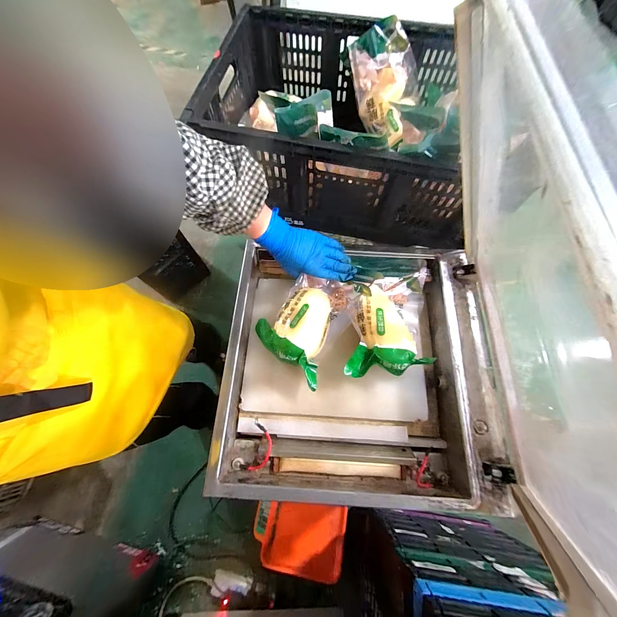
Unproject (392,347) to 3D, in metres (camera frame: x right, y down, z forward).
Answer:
(0.142, 0.066, 0.442)

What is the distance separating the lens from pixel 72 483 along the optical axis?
88.5 cm

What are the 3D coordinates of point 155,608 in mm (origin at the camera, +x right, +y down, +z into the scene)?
(-456, 896, 776)

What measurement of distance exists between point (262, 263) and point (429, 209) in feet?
1.168

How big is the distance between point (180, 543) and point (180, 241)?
1023mm

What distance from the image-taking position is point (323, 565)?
721 millimetres

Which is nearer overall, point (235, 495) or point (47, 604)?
point (235, 495)

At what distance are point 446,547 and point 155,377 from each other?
76.8 centimetres

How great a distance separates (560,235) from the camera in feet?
1.060

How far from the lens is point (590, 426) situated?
0.291 metres

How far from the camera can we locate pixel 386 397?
48.4 cm

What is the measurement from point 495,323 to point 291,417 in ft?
1.272

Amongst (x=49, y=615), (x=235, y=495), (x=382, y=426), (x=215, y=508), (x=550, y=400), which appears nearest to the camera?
(x=550, y=400)

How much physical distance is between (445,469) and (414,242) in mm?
452

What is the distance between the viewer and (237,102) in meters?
0.652

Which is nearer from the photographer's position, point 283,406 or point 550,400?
point 550,400

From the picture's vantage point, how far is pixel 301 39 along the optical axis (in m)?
0.611

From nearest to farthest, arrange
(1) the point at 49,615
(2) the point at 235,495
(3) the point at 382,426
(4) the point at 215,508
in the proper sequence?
(2) the point at 235,495
(3) the point at 382,426
(1) the point at 49,615
(4) the point at 215,508

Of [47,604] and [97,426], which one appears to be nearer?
[97,426]

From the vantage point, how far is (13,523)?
79.1 centimetres

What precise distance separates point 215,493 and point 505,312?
522mm

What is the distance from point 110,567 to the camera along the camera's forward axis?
28.88 inches

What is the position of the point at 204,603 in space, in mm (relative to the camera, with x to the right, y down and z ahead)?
(-315, 892, 786)
